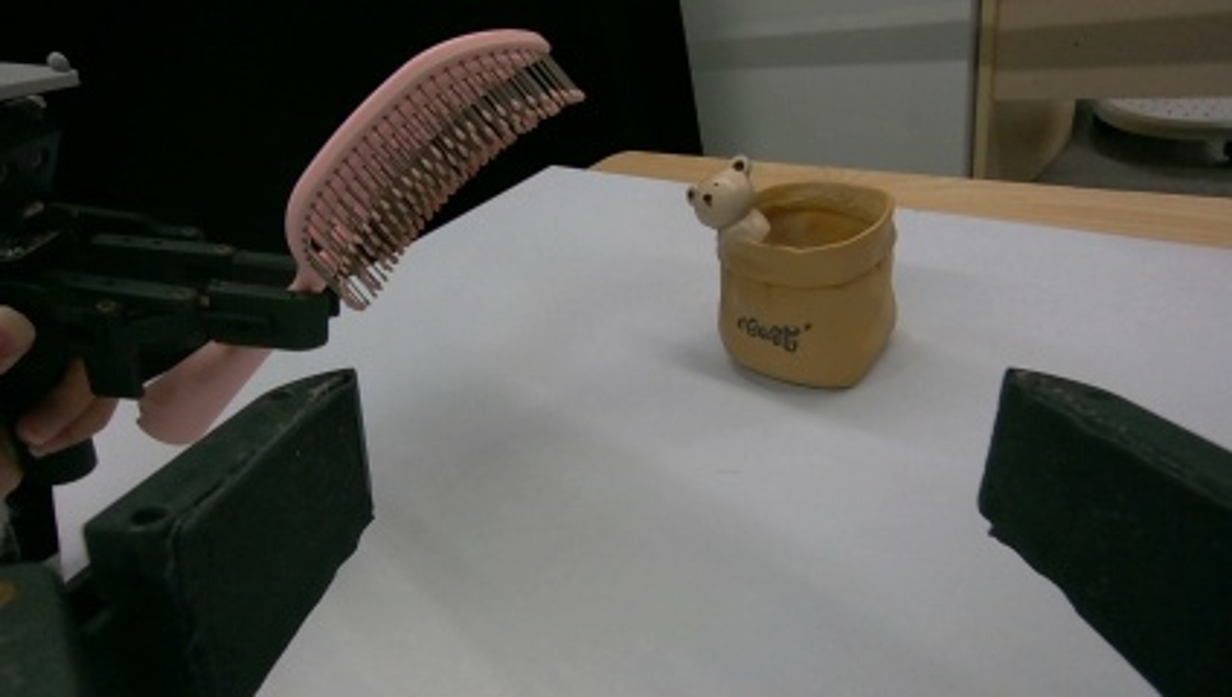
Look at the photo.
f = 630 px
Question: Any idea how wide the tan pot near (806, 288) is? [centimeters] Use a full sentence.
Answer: The physical width of the tan pot near (806, 288) comes out to 7.4 cm.

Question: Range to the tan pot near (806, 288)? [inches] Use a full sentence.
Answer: From the viewpoint of this photo, the tan pot near (806, 288) is 10.5 in away.

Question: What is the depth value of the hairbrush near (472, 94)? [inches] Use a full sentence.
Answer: The hairbrush near (472, 94) lies at roughly 8.4 in from the camera.

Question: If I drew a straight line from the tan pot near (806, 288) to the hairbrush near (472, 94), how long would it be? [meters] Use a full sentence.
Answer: The tan pot near (806, 288) and the hairbrush near (472, 94) are 0.152 m apart.

